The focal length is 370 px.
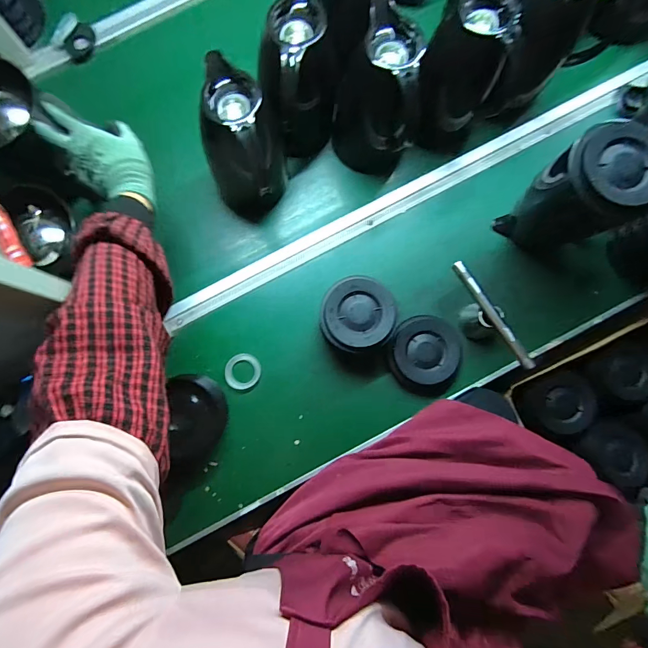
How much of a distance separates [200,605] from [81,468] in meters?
0.11

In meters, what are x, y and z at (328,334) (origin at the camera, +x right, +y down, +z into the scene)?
(0.004, 0.019, 0.580)

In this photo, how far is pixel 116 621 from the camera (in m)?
0.16

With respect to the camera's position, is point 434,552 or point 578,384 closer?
point 434,552

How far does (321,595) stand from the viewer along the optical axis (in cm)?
26.1

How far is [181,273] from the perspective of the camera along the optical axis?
2.181ft

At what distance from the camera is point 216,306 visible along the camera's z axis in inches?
24.67

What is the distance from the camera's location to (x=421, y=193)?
0.67 metres

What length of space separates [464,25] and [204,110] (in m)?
0.35

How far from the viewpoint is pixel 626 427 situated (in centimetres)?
69.4

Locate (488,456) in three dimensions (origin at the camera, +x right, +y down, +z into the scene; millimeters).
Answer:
(230, 190, 524)

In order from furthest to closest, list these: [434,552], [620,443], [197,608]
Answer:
[620,443] > [434,552] > [197,608]

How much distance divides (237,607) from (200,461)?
0.39 meters

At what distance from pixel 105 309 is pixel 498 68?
2.002 ft

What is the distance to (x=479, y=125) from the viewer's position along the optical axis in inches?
26.66

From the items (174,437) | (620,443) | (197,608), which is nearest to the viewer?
(197,608)

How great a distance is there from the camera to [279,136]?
55.0 centimetres

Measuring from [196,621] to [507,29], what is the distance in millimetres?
706

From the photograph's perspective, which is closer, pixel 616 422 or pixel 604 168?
pixel 604 168

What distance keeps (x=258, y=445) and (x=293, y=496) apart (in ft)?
0.33

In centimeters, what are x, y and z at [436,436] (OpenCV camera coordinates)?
(16.4, 17.0, 54.8)

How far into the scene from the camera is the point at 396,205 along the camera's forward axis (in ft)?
2.17

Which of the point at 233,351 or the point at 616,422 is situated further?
the point at 616,422
